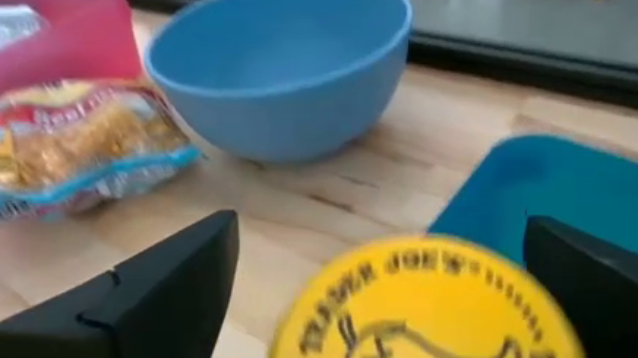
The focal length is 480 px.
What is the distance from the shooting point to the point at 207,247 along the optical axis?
0.09 meters

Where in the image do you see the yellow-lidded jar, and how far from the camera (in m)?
(428, 329), 0.072 m

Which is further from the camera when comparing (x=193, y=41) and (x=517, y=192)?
(x=193, y=41)

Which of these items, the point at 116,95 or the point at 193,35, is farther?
the point at 193,35

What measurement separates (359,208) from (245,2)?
168mm

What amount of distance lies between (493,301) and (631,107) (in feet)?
0.88

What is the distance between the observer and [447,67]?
13.28 inches

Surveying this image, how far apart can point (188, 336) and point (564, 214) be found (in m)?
0.15

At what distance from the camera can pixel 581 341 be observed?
0.273 ft

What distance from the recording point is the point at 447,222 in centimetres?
15.4

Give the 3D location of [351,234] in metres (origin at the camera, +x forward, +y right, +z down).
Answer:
(0.239, 0.017, 0.027)

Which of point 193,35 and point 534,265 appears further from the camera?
point 193,35

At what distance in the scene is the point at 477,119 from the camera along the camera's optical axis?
292 millimetres

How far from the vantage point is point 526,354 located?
0.07 m

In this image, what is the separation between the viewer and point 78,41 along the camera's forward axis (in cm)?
34.7

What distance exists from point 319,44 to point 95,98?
14.7 centimetres

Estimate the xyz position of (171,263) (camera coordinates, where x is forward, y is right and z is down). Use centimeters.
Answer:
(7.9, -2.4, 1.4)

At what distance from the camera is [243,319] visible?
0.699 ft
